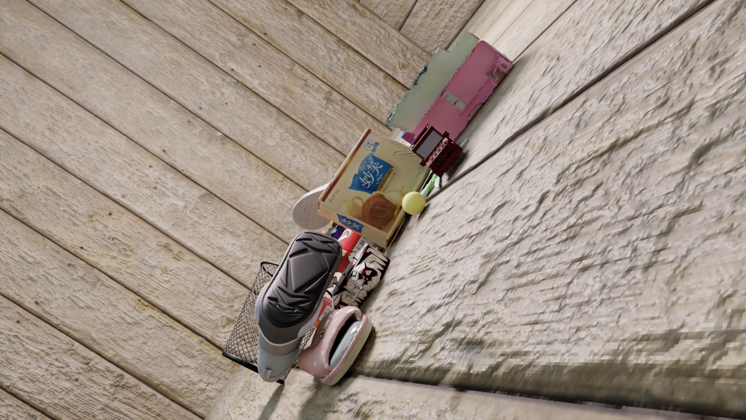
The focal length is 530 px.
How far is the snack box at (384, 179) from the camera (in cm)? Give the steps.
Edge pixels: (397, 141), (349, 229)
Physical span across the line of sight ≈ 19.6 cm
Span in pixels = √((397 − 349)² + (229 − 141)²) = 100 px
Distance = focal length × physical span ÷ span in pixels = 530 × 19.6 ÷ 100 = 103.9 cm
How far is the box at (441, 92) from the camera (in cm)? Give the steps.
Edge pixels: (488, 43), (414, 136)
Physical span across the line of sight ≈ 23.0 cm
Span in pixels = √((488 − 414)² + (136 − 43)²) = 119 px
Distance = focal length × physical span ÷ span in pixels = 530 × 23.0 ÷ 119 = 102.4 cm
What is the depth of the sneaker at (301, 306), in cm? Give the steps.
Edge pixels: (329, 236), (260, 377)
Physical span across the line of sight ≈ 25.8 cm
Span in pixels = √((329 − 260)² + (377 − 236)²) = 157 px
Distance = focal length × physical span ÷ span in pixels = 530 × 25.8 ÷ 157 = 87.1 cm
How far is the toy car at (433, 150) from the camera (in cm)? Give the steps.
Edge pixels: (419, 135), (453, 162)
Physical span across the line of sight ≈ 7.9 cm
Span in pixels = √((453 − 419)² + (162 − 135)²) = 43 px
Distance = focal length × physical span ÷ span in pixels = 530 × 7.9 ÷ 43 = 97.4 cm
